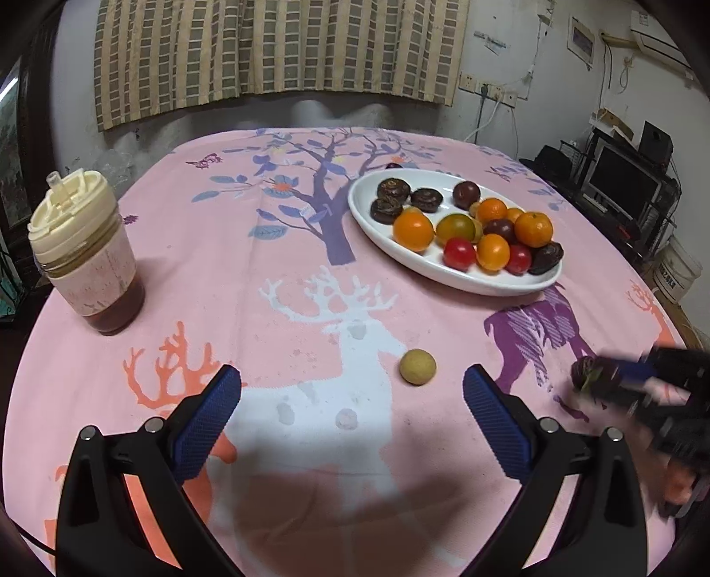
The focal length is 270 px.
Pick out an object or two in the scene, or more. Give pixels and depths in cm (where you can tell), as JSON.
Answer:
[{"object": "lidded cup", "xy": [84, 262]}, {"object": "small yellow fruit", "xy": [417, 366], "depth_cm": 16.0}, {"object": "plate", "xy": [466, 284], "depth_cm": 19.9}]

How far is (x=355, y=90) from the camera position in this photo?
787 mm

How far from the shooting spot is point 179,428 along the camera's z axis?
0.063 metres

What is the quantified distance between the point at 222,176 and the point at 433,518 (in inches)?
18.17

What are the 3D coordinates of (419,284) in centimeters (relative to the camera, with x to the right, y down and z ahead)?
(5.8, -0.6, 22.8)

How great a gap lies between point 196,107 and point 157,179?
68.6cm

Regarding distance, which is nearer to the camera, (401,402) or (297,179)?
(401,402)

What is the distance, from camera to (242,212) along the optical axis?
292mm

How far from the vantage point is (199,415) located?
0.072 metres

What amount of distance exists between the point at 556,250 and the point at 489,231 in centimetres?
7.8

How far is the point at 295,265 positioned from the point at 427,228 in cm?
12.2

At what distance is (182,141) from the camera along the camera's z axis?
2.638ft

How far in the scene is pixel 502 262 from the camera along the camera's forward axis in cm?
23.1

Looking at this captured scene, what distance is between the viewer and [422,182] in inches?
14.20

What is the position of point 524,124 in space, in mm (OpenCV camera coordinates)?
(872, -847, 977)

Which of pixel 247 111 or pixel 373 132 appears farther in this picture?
pixel 247 111

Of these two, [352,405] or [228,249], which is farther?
[228,249]

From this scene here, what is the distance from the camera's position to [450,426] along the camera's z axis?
0.482ft
